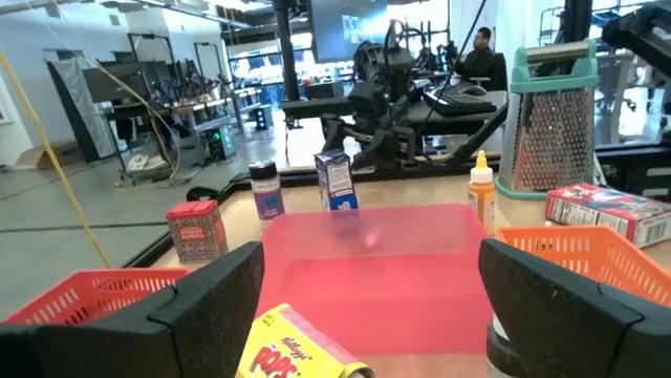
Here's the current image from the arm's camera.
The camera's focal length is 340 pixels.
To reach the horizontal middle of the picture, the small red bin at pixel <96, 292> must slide right.
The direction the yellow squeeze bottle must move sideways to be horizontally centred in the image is left.
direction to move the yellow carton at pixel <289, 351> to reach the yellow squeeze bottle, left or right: right
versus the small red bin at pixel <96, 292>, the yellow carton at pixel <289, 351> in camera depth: closer
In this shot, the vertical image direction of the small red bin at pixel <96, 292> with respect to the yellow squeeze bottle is down.
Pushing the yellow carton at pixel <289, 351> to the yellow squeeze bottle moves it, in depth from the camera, farther
